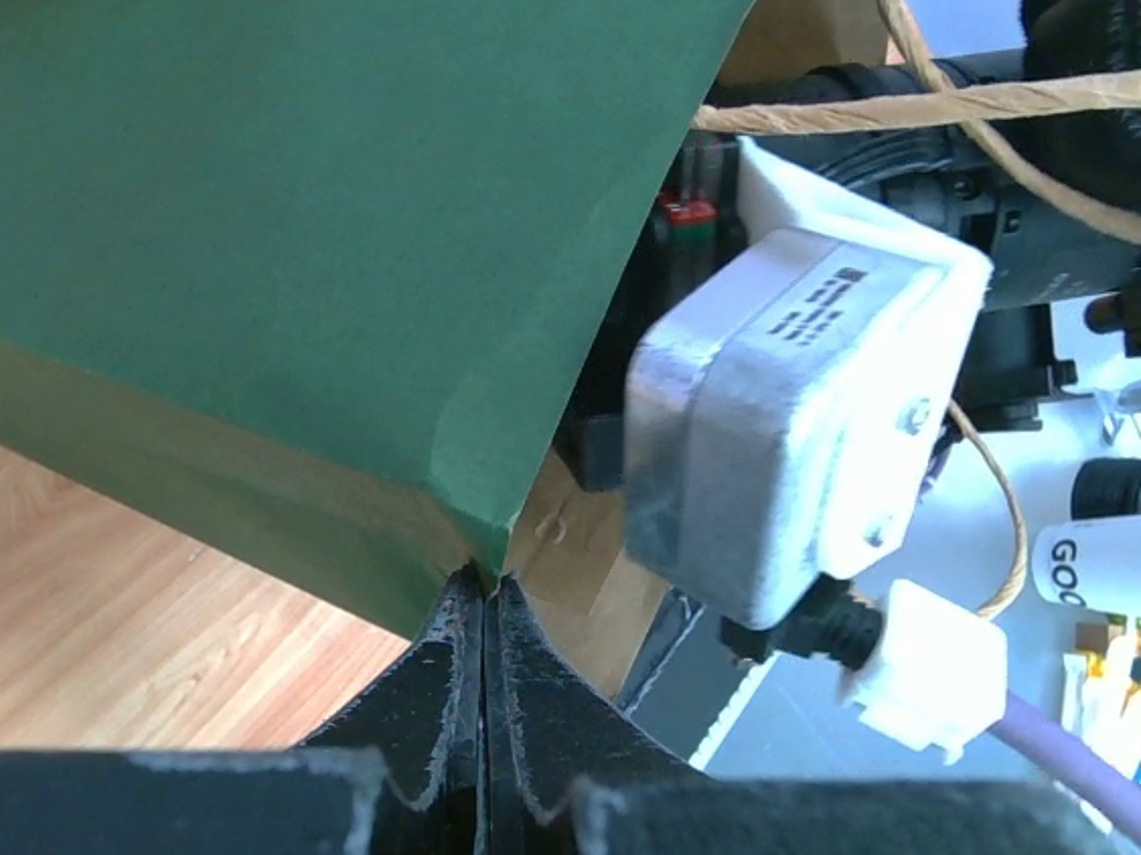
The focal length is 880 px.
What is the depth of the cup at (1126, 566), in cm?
64.8
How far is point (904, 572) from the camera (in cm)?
60.2
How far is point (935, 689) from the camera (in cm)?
12.8
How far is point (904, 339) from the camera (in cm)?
10.5
